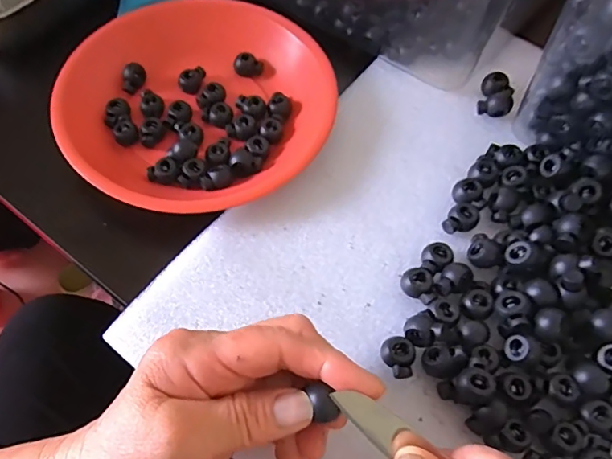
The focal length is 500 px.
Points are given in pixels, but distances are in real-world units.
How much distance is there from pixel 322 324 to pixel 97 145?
0.201m

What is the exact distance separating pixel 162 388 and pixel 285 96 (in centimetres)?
25.4

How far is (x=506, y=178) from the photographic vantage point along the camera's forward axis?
1.130 feet

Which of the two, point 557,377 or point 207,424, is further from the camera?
point 557,377

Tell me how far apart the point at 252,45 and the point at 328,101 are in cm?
9.0

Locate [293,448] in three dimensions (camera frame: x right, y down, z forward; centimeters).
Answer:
(-0.6, 10.5, 23.0)

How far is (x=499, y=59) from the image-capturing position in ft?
1.329

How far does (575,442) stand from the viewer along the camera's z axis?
26.1 cm

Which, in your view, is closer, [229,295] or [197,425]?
[197,425]

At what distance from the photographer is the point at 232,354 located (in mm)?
208

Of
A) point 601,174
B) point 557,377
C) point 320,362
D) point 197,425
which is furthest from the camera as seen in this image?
point 601,174

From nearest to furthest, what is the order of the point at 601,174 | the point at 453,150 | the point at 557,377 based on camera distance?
the point at 557,377, the point at 601,174, the point at 453,150

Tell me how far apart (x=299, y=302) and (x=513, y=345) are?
116 millimetres

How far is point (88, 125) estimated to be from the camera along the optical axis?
0.345 metres

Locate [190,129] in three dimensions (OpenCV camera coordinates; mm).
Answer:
(-83, -70, 352)

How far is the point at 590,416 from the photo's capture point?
269 mm

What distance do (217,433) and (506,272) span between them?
199mm

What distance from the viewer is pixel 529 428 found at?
0.260 m

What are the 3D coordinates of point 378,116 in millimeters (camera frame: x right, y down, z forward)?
(49, -80, 380)

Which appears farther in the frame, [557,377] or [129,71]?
[129,71]

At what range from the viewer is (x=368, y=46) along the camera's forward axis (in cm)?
40.6

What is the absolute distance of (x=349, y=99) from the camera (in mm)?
384

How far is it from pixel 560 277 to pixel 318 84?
0.655 ft
